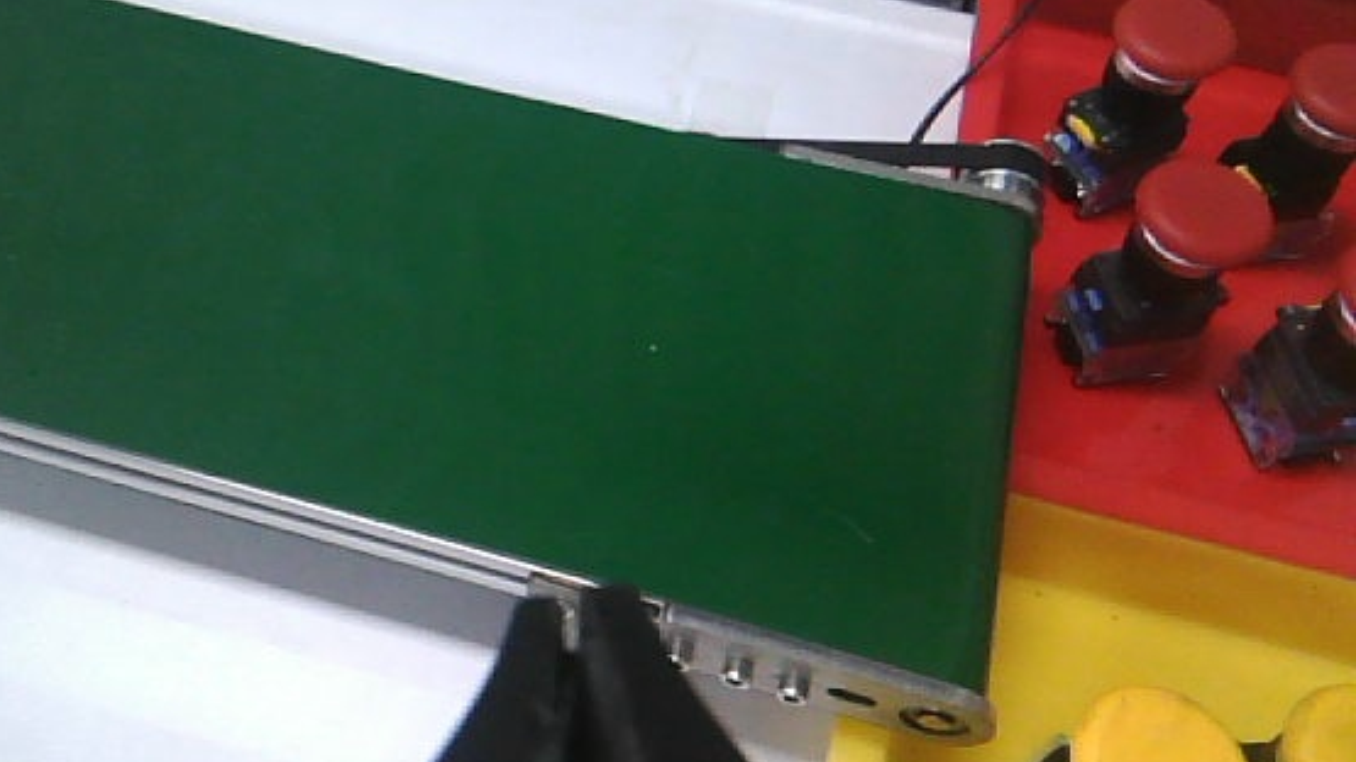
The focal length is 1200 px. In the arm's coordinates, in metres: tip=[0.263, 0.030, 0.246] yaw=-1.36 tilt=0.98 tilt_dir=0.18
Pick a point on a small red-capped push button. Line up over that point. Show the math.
Small red-capped push button: pixel (1173, 35)
Where the gripper would land: below the image
Offset right in the image ≈ 0.196 m
Offset up in the image ≈ 0.268 m
Image right, in the arm's axes = (cos(yaw), sin(yaw)) = (cos(-1.36), sin(-1.36)) = (0.209, -0.978)
Image up, in the arm's axes = (-sin(yaw), cos(yaw)) = (0.978, 0.209)
Move = offset right × image right + offset up × image up = 0.196 × (0.209, -0.978) + 0.268 × (0.978, 0.209) = (0.303, -0.136) m
New position = tip + move = (0.263, 0.030) + (0.303, -0.136) = (0.566, -0.106) m
Distance to move = √(0.303² + (-0.136)²) = 0.332 m
Lined up before moving (within 0.02 m)? 0.332 ≥ 0.02, so no
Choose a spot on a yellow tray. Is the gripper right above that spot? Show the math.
Yellow tray: pixel (1108, 602)
Where the gripper would land: below the image
Offset right in the image ≈ 0.166 m
Offset up in the image ≈ 0.111 m
Image right, in the arm's axes = (cos(yaw), sin(yaw)) = (cos(-1.36), sin(-1.36)) = (0.209, -0.978)
Image up, in the arm's axes = (-sin(yaw), cos(yaw)) = (0.978, 0.209)
Move = offset right × image right + offset up × image up = 0.166 × (0.209, -0.978) + 0.111 × (0.978, 0.209) = (0.143, -0.139) m
New position = tip + move = (0.263, 0.030) + (0.143, -0.139) = (0.406, -0.109) m
Distance to move = √(0.143² + (-0.139)²) = 0.199 m
Lined up (within 0.02 m)? 0.199 ≥ 0.02, so no
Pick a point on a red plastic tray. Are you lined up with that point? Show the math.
Red plastic tray: pixel (1151, 455)
Where the gripper would land: below the image
Offset right in the image ≈ 0.192 m
Offset up in the image ≈ 0.161 m
Image right, in the arm's axes = (cos(yaw), sin(yaw)) = (cos(-1.36), sin(-1.36)) = (0.209, -0.978)
Image up, in the arm's axes = (-sin(yaw), cos(yaw)) = (0.978, 0.209)
Move = offset right × image right + offset up × image up = 0.192 × (0.209, -0.978) + 0.161 × (0.978, 0.209) = (0.198, -0.154) m
New position = tip + move = (0.263, 0.030) + (0.198, -0.154) = (0.461, -0.124) m
Distance to move = √(0.198² + (-0.154)²) = 0.251 m
Lined up (within 0.02 m)? 0.251 ≥ 0.02, so no
